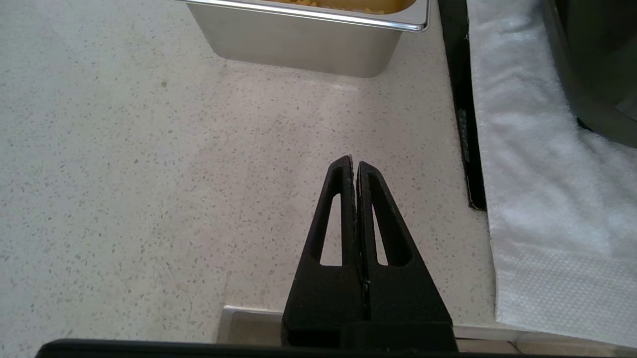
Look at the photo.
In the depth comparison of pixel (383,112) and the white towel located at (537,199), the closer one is the white towel located at (537,199).
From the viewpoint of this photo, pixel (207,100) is 37 cm away.
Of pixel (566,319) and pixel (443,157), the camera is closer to pixel (566,319).
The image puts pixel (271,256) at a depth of 29 cm.
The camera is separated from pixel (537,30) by 40 cm.
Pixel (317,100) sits 37 cm from the camera.
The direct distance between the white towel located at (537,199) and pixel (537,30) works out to 24 cm.
